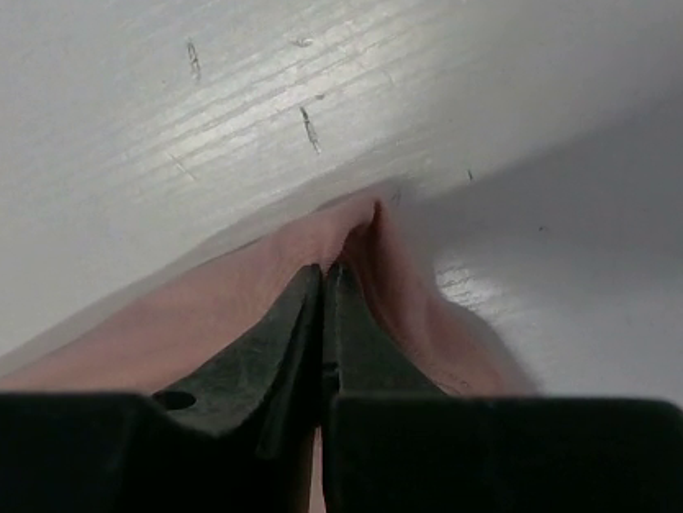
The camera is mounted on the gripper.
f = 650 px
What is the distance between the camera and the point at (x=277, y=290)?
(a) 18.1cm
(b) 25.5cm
(a) 18.1cm
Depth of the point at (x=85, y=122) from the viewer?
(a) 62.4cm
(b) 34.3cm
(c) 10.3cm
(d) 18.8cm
(d) 18.8cm
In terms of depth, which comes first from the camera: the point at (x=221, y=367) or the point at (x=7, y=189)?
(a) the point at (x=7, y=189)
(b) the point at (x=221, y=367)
(b) the point at (x=221, y=367)
